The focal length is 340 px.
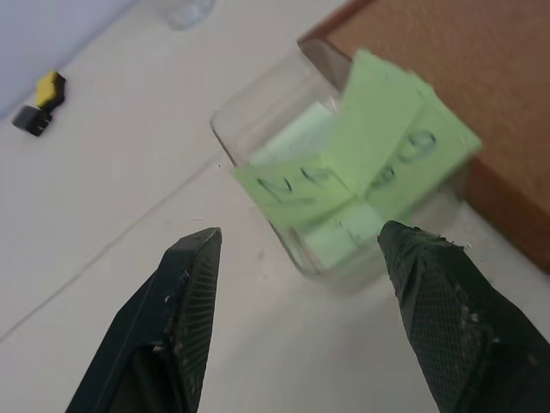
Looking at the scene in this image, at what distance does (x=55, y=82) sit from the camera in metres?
0.548

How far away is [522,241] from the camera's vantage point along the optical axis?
7.29 inches

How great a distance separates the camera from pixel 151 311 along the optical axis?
0.063m

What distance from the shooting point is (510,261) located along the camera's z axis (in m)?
0.190

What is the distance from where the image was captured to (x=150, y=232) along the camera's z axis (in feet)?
1.058

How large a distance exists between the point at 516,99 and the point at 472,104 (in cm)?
2.5

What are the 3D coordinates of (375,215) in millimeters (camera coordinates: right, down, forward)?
(66, 5, 220)

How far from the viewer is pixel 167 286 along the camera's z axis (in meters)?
0.067

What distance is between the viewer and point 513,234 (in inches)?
7.46

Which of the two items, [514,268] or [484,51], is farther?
[484,51]

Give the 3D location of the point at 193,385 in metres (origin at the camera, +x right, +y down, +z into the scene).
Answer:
(-0.016, 0.036, 0.068)

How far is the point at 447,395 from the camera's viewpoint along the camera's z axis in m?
0.068

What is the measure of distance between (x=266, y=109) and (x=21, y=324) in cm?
33.2

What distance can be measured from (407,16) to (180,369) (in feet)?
1.087

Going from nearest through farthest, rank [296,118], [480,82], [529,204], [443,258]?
[443,258] → [529,204] → [480,82] → [296,118]

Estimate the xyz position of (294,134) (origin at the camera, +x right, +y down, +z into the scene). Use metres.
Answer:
(0.018, -0.063, 0.292)

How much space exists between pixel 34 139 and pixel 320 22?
48.1 centimetres

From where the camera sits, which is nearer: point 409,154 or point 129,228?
point 409,154

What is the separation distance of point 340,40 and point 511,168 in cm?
19.4

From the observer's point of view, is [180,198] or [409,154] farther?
[180,198]

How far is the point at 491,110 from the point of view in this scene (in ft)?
0.705

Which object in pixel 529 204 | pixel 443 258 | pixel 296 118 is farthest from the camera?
pixel 296 118

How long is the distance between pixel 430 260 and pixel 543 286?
0.156 m
